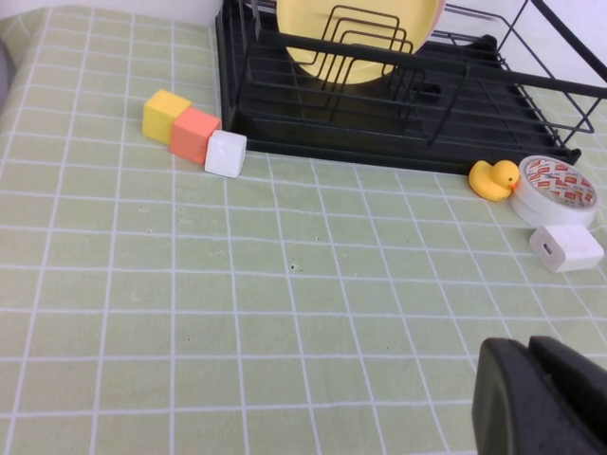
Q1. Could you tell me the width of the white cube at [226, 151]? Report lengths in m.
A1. 0.034m.

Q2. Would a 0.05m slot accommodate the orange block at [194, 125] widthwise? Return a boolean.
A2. True

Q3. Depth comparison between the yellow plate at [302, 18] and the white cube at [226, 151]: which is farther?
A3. The yellow plate.

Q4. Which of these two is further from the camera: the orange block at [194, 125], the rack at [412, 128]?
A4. The rack.

